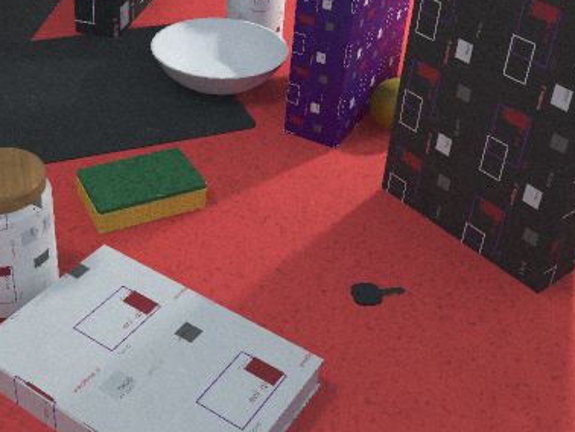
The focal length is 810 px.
Operator: What's the distance between the sponge seen at (140, 189) and the key seen at (371, 294)? Roughly is fine.
Robot: 9 inches
Operator: Is the gap between the camera and the point at (148, 402) smaller than 9.8 inches?
Robot: No
Operator: Any idea how far the box seen at (517, 90) is from the point at (385, 108)? Roughly is fine.
Robot: 9 inches
Operator: Measured from the camera, is the point at (245, 8) farther than the sponge seen at (140, 189)?
Robot: Yes
Operator: Looking at this photo, is the point at (385, 108) farther from the camera than the point at (472, 196)?
Robot: Yes
Operator: Find the distance between the box seen at (517, 90) and the camera. Roughly is fine.
Robot: 26 inches
Operator: Do you think the point at (218, 75) or the point at (525, 169) is closer to the camera?
Robot: The point at (525, 169)
